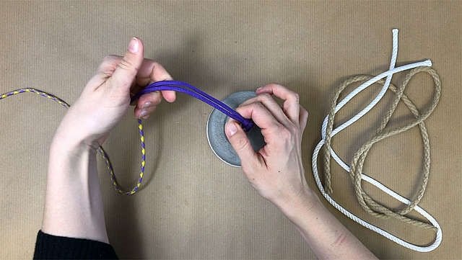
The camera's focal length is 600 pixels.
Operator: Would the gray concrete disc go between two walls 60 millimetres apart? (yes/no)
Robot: No.
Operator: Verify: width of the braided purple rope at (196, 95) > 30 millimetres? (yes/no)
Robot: No.
